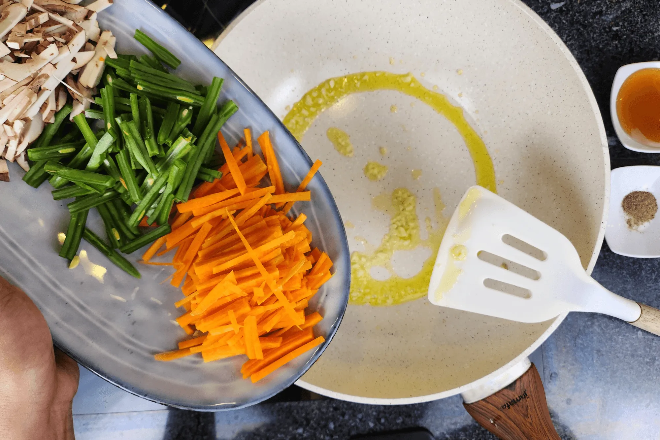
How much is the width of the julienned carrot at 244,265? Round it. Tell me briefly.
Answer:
Somewhere near 11 centimetres.
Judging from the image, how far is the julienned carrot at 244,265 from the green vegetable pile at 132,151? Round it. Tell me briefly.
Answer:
Best guess: 9 centimetres.
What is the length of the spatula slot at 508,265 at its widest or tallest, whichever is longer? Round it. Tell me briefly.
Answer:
I make the spatula slot at 508,265 about 5 centimetres.
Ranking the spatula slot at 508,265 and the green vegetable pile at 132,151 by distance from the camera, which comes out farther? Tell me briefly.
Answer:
The spatula slot, by depth.
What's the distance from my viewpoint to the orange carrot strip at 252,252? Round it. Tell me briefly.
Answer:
The camera is 25 centimetres from the orange carrot strip at 252,252.
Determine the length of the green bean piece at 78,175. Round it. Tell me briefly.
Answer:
I'd guess 4 centimetres.
